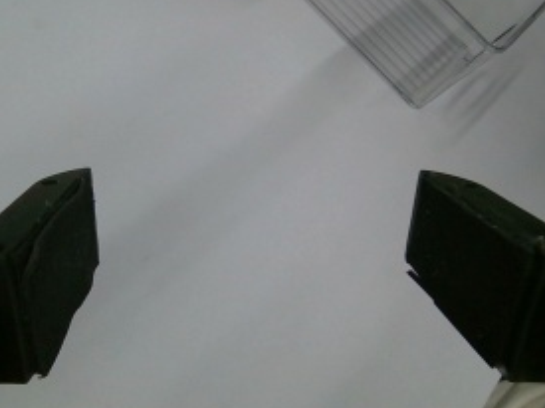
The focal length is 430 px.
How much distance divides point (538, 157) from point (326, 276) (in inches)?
8.64

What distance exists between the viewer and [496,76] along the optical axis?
379 millimetres

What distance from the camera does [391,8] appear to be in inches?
14.16

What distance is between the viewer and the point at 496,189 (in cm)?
33.8

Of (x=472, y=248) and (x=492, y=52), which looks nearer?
(x=472, y=248)

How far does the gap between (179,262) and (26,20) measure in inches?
6.95

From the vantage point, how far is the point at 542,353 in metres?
0.079

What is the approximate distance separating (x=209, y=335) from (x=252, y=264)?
4.7cm

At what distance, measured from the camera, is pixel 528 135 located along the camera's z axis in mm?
369

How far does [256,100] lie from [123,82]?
0.286 feet

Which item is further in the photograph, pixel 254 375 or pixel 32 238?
pixel 254 375

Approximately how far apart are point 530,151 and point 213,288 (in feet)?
0.928

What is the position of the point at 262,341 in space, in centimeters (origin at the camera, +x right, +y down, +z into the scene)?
(-0.6, 7.6, 24.0)

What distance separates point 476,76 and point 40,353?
388 millimetres

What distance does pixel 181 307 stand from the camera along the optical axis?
22.9 cm

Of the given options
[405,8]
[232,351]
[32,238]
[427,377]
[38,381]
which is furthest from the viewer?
[405,8]

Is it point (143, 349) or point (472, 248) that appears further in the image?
point (143, 349)

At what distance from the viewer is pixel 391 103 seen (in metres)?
0.329

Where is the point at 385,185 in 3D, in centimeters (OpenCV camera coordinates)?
(7.6, -1.3, 30.3)

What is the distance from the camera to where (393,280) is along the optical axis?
28.2 cm

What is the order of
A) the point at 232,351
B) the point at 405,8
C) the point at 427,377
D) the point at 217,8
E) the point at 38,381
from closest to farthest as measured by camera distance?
the point at 38,381 < the point at 232,351 < the point at 427,377 < the point at 217,8 < the point at 405,8

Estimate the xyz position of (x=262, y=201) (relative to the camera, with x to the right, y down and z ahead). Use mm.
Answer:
(-7, -2, 266)

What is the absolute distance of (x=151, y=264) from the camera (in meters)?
0.230
